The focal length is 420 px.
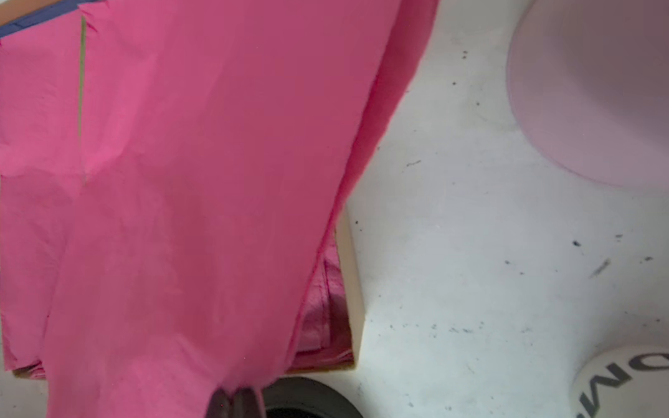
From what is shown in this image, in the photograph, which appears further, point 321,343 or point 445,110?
point 445,110

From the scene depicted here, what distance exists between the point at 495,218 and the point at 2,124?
0.29 meters

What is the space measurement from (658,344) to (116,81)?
0.29 m

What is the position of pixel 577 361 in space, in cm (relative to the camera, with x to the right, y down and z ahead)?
(11.5, 6.8, 25.0)

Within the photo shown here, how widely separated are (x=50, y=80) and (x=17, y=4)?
0.152 ft

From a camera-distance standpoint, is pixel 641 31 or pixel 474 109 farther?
pixel 474 109

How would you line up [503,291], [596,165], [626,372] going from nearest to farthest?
1. [596,165]
2. [626,372]
3. [503,291]

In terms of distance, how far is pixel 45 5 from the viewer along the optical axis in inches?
8.35

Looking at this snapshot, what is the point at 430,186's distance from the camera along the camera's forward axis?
24.7 cm

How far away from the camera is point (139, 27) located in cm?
20.0

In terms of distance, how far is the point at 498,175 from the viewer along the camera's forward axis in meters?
0.24

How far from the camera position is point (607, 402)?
0.700 feet

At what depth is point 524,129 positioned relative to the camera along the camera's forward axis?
0.764 ft

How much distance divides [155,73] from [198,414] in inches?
6.34

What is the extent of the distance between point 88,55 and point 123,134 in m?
0.05

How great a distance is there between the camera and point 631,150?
0.15 meters

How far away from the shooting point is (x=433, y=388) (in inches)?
10.23

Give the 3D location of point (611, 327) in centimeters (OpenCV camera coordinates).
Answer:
(12.8, 5.1, 24.6)

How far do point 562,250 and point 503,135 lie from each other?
0.06 metres

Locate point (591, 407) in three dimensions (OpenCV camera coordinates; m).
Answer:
(0.107, 0.078, 0.223)

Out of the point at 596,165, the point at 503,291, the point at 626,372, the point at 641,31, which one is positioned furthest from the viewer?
the point at 503,291

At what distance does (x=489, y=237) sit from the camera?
247 millimetres

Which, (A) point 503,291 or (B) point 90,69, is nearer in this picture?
(B) point 90,69
